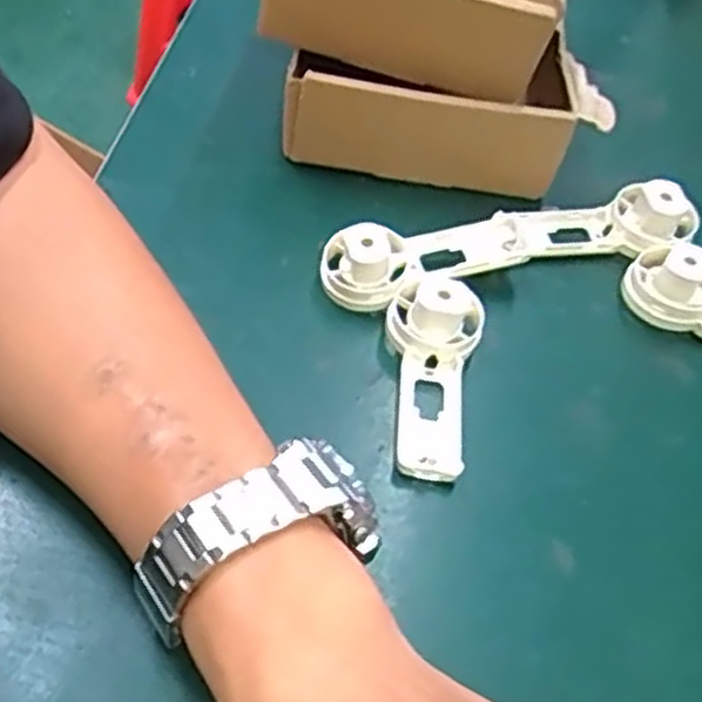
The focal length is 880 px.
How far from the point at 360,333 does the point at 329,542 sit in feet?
0.454

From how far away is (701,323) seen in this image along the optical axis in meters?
0.422

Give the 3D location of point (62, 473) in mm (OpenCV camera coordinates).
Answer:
(-102, 43, 300)

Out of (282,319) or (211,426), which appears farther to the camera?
(282,319)

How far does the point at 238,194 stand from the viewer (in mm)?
442

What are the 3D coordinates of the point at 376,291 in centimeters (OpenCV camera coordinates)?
(0.9, -2.6, 39.6)

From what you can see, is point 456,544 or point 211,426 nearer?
point 211,426

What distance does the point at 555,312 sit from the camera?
418 mm

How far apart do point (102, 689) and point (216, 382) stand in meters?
0.111

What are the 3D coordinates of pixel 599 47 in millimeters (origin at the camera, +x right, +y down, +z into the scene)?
(146, -185, 568)

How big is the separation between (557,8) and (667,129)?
0.436ft

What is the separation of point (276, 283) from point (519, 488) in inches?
5.48

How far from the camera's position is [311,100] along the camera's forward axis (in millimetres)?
423

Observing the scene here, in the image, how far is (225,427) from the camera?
0.954ft

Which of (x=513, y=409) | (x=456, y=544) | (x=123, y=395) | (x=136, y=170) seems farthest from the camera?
(x=136, y=170)

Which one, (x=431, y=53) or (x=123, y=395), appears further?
(x=431, y=53)

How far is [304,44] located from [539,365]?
0.608 ft

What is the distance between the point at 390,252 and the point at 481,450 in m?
0.094

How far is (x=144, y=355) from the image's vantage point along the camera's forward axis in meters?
0.295

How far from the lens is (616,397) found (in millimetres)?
400

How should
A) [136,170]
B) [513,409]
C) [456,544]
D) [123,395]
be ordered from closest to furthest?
[123,395] → [456,544] → [513,409] → [136,170]

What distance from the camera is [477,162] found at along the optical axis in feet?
1.444

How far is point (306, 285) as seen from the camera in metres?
0.411
